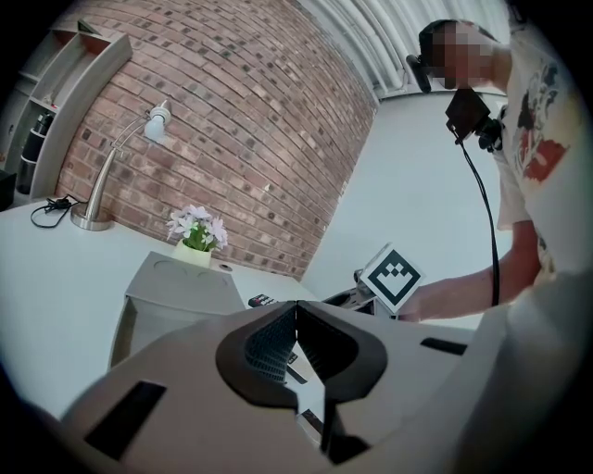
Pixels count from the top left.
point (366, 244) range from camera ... 787mm
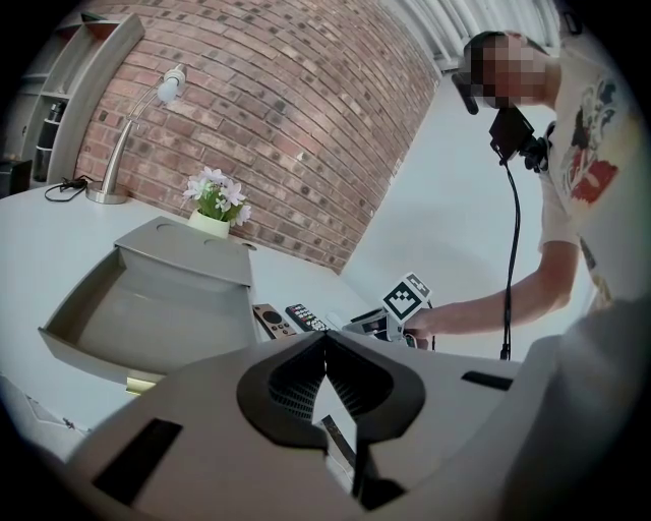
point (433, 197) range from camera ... 651mm
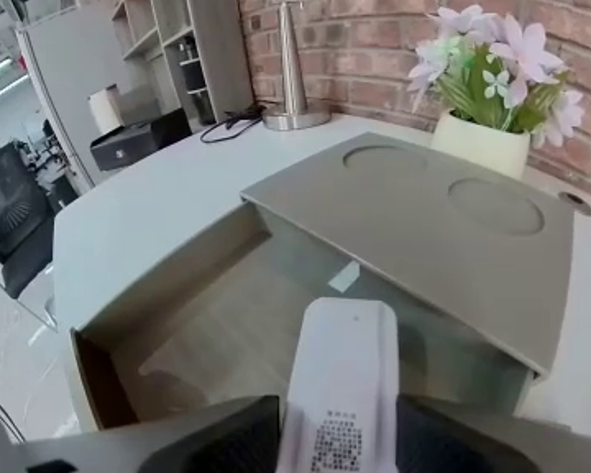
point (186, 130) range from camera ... 635mm
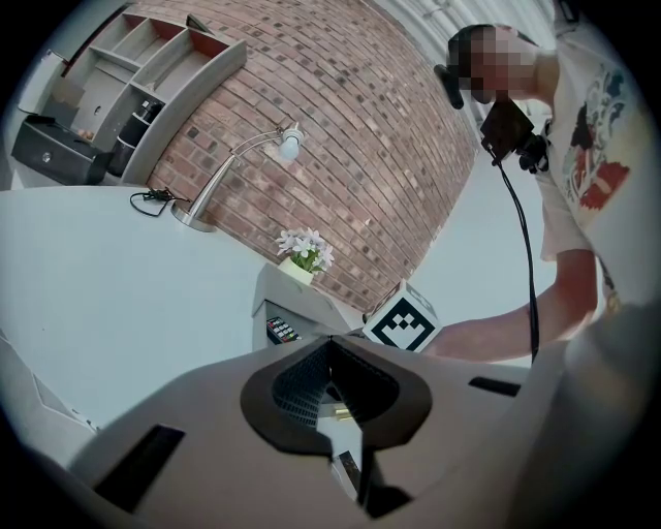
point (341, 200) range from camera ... 647mm
